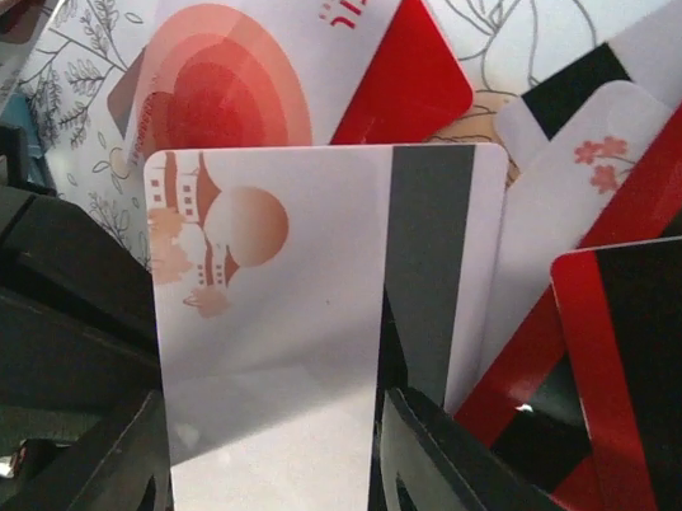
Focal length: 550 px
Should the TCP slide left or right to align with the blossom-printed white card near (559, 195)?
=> right
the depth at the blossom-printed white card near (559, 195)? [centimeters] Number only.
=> 8.0
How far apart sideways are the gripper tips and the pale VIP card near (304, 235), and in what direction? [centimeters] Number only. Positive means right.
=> 0.3
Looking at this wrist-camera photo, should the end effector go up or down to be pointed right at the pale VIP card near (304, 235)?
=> up
